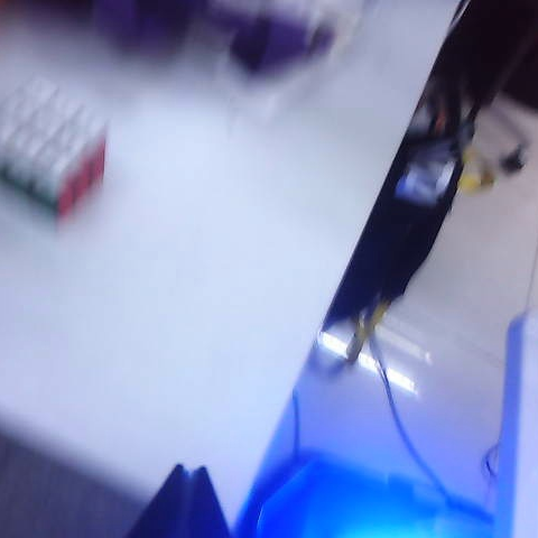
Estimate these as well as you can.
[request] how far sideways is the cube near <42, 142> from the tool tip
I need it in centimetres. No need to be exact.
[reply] left by 12
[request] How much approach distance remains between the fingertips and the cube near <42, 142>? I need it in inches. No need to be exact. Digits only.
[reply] 10
